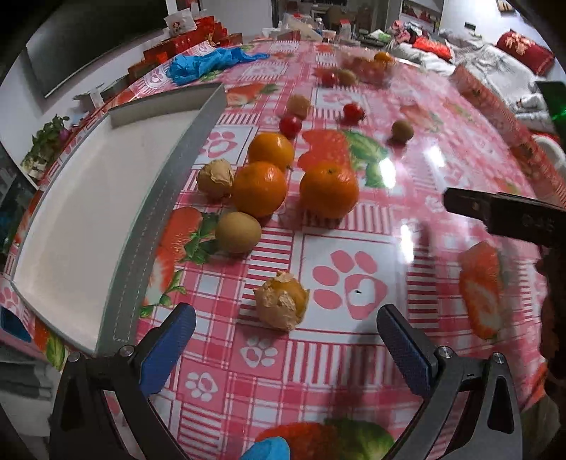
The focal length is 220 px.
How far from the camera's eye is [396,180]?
0.167m

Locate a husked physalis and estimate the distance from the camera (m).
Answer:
(282, 301), 0.097 m

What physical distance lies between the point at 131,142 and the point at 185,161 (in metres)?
0.135

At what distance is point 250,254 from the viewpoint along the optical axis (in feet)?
0.452

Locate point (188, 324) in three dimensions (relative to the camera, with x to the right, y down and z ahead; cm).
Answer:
(-5.0, 4.3, 10.0)

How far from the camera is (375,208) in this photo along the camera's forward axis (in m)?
0.152

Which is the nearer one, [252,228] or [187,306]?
[187,306]

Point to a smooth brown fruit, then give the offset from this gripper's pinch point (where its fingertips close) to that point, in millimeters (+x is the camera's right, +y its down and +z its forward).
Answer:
(238, 232), offset (-26, -40, -9)

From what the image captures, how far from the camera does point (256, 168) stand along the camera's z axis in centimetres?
13.1

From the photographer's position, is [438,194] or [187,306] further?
[438,194]

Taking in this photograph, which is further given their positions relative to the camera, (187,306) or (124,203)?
(124,203)

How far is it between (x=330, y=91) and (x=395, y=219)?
22.2 cm

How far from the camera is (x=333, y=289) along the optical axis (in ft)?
0.412

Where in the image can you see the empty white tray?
[88, 198]

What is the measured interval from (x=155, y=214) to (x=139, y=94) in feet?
1.181

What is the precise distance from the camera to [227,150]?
18.7 cm

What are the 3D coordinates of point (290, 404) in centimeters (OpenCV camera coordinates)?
(0.3, 8.7, 9.4)

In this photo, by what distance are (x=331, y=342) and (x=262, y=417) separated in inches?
2.29

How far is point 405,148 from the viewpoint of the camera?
0.189 metres

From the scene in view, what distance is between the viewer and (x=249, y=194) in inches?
5.01
